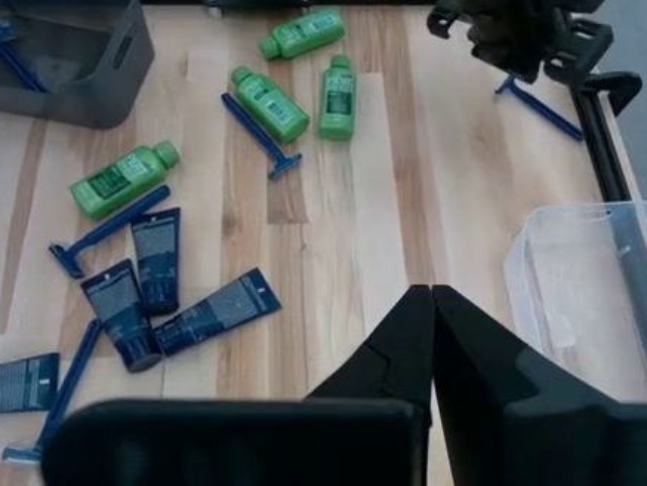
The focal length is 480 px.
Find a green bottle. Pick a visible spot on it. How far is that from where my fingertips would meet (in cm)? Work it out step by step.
Where the fingertips would meet: pixel (432, 302), depth ≈ 10.9 cm
Green bottle: pixel (136, 172), depth ≈ 45.6 cm
Forward = object depth − fingertip depth = 45.6 − 10.9 = 34.7 cm
Right of the fingertips ≈ -24.7 cm
Down from the fingertips ≈ -6.4 cm
Straight-line distance = √(forward² + right² + down²) = √(34.7² + (-24.7)² + (-6.4)²) = 43.1 cm
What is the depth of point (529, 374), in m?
0.065
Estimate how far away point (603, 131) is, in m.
0.548
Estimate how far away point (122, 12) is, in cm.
53.0
